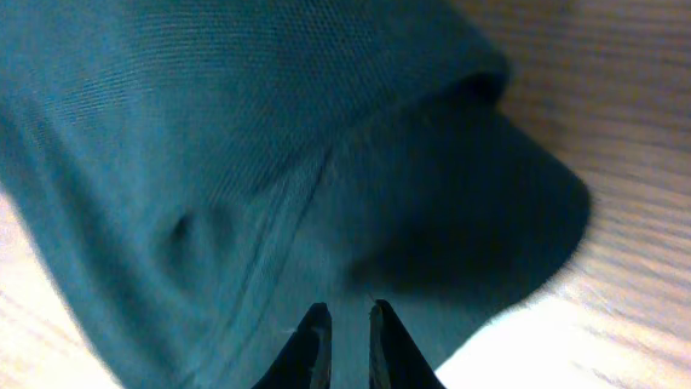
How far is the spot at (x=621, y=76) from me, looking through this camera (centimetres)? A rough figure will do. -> 11 centimetres
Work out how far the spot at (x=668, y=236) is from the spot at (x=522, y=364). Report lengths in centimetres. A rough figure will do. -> 6 centimetres
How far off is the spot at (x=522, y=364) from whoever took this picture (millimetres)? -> 133 millimetres
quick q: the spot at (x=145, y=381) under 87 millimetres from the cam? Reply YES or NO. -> NO
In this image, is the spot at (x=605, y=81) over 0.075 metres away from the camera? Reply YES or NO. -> YES
